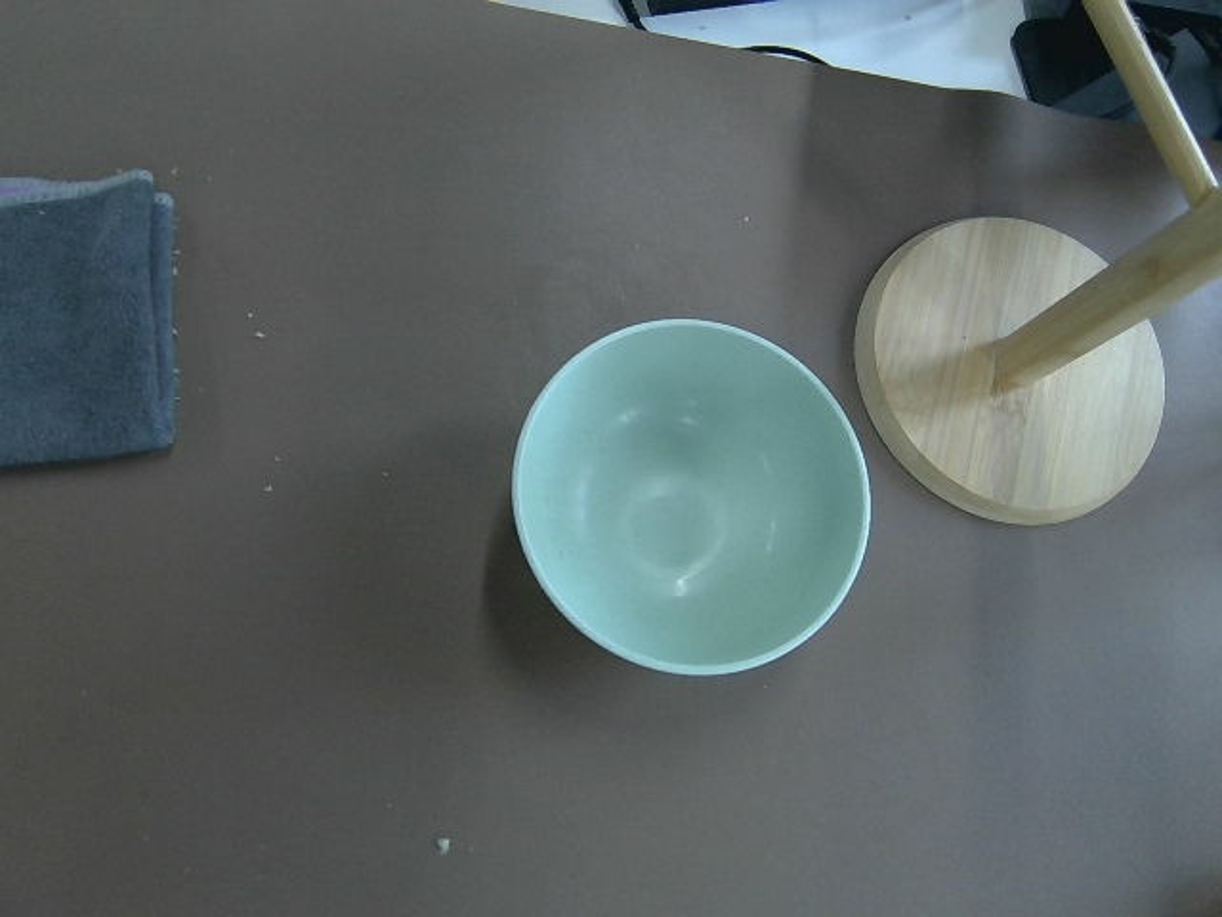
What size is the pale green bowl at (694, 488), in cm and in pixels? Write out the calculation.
Real size ≈ 13.3 cm
Opposite edges: (514, 496), (867, 496)
Size in the image = 867 − 514 = 353 px
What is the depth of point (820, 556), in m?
0.340
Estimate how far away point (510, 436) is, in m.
0.381
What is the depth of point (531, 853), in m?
0.339
